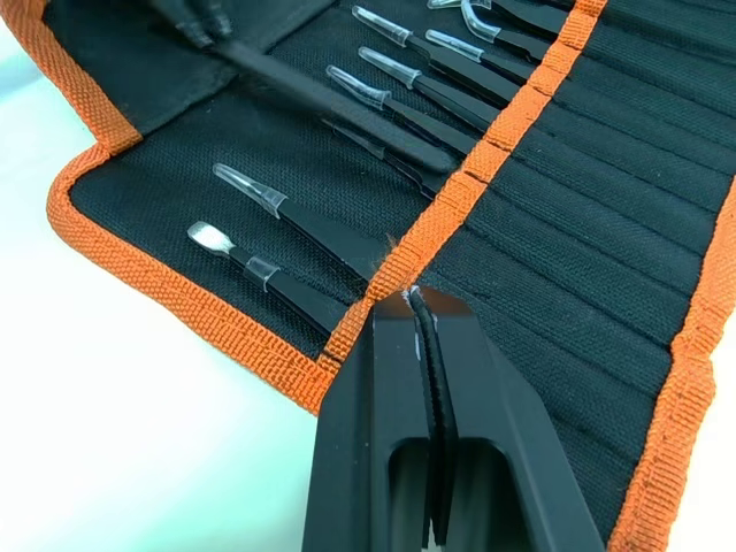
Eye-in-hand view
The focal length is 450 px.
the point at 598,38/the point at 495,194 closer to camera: The point at 495,194
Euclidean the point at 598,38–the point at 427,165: 3.4 inches
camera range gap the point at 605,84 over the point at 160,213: 1.0 inches
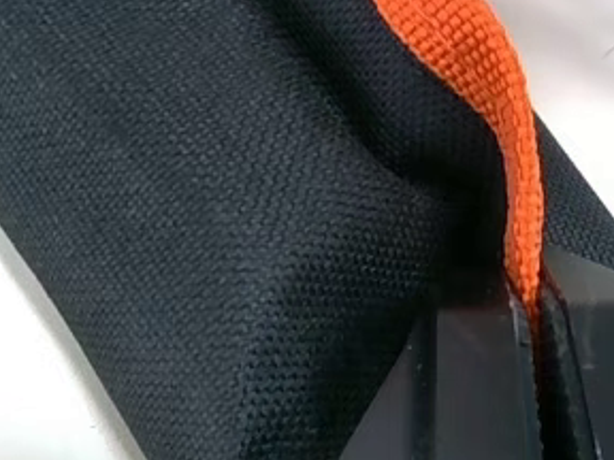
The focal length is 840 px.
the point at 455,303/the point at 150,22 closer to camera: The point at 455,303
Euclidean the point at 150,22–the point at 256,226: 1.2 inches
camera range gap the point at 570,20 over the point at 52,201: 1.6 inches
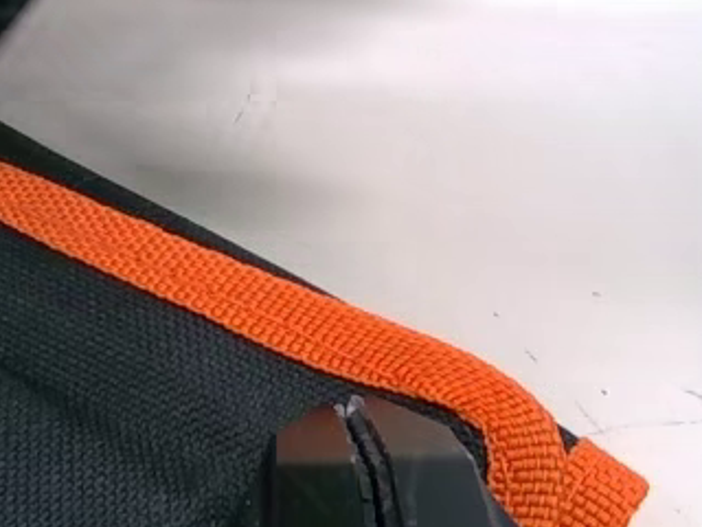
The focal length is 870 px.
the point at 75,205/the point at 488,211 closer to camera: The point at 75,205
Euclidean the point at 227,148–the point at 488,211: 1.7 inches
